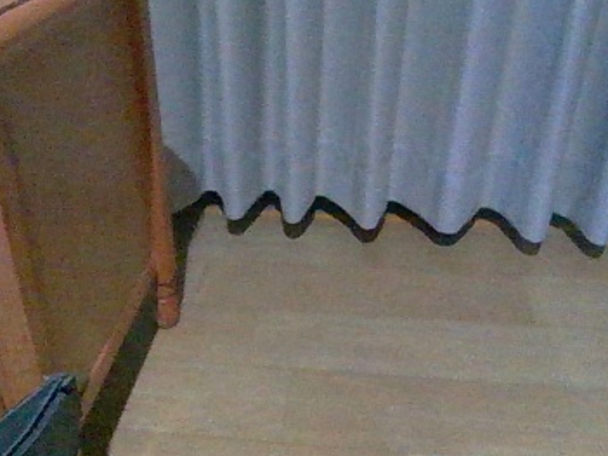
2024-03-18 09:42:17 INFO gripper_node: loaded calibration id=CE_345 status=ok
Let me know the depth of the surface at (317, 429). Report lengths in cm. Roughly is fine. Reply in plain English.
About 81 cm.
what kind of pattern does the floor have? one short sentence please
it has a light wood-grain plank pattern.
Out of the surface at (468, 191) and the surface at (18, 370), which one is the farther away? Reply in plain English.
That would be the surface at (468, 191).
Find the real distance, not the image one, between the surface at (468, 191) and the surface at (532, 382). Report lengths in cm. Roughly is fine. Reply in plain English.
I get 33 cm.
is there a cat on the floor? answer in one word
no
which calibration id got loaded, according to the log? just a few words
CE_345
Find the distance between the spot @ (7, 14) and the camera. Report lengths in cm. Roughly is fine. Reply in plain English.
The camera is 46 cm from the spot @ (7, 14).
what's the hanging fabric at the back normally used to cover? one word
window
